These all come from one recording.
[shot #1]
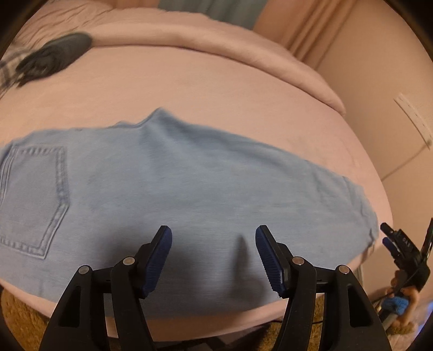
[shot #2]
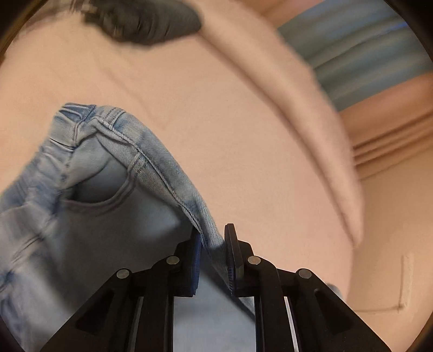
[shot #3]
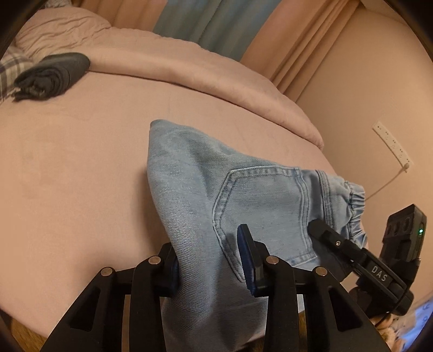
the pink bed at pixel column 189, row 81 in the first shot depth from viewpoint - 28.6 centimeters
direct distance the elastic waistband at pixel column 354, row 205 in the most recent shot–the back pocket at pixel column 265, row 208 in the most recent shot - 10.6 centimeters
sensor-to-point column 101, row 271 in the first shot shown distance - 6.3 centimeters
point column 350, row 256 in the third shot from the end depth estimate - 17.8 centimeters
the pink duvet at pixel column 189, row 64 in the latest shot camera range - 47.4 centimeters
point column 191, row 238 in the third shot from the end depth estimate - 13.2 centimeters
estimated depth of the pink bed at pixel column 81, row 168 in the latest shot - 17.9 centimeters
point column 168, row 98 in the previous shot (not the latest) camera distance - 21.6 centimeters
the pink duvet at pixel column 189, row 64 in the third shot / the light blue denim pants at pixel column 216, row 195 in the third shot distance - 55.7 centimeters
